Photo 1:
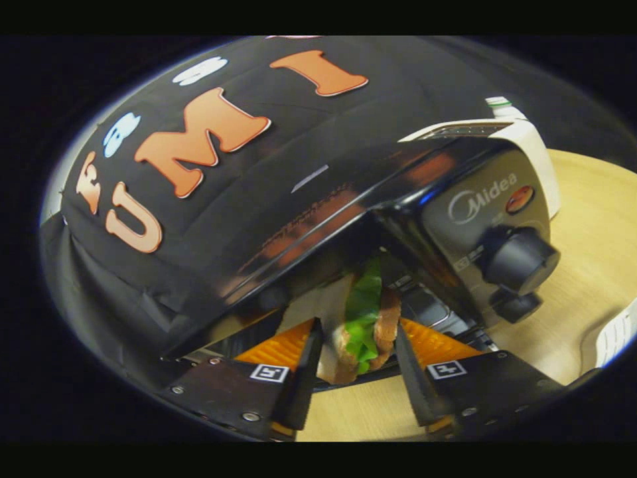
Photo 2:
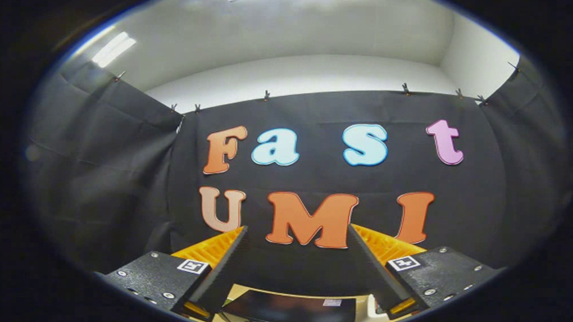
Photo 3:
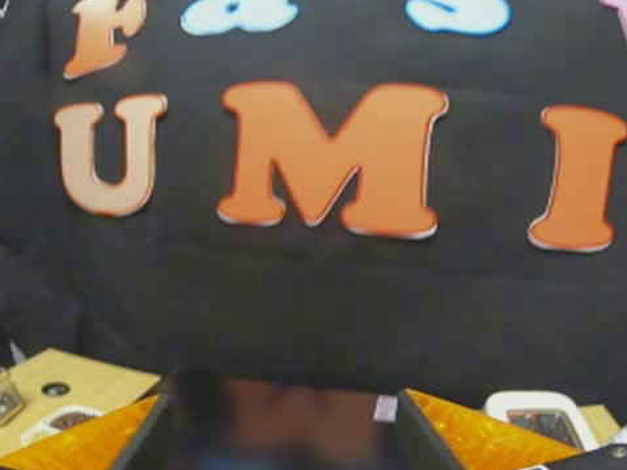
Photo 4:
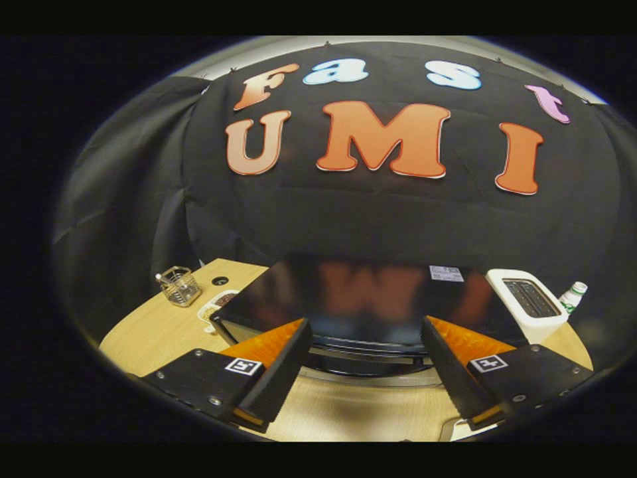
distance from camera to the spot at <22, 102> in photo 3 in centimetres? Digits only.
83.2
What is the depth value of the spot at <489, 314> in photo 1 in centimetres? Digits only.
10.0
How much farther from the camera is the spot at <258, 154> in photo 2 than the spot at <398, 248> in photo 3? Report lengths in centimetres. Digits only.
19.4
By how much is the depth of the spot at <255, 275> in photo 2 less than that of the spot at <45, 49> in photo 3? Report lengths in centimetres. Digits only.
11.6
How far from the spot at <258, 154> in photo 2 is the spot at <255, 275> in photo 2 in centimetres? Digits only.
65.7
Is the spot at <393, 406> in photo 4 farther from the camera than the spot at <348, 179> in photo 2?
No
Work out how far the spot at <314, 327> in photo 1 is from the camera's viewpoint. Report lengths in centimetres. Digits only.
12.7
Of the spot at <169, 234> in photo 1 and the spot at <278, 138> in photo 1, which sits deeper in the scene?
spot at <169, 234> in photo 1
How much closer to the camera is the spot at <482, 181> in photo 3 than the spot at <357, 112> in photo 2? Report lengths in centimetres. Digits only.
15.1
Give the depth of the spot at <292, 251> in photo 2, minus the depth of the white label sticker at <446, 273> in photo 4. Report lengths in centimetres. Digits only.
35.1
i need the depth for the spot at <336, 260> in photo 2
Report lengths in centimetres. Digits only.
60.7
